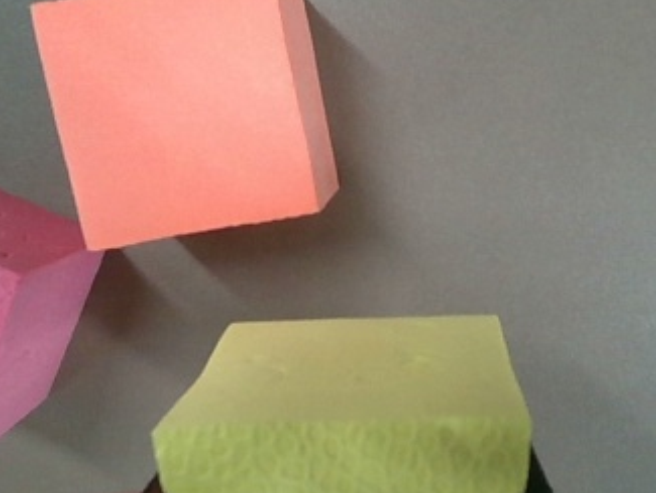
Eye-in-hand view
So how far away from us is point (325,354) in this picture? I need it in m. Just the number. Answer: 0.153
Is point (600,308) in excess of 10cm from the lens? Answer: Yes.
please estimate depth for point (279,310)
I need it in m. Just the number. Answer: 0.260
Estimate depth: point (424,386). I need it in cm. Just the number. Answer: 13.5
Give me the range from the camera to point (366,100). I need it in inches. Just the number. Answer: 9.7
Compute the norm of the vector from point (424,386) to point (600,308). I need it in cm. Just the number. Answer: 13.5
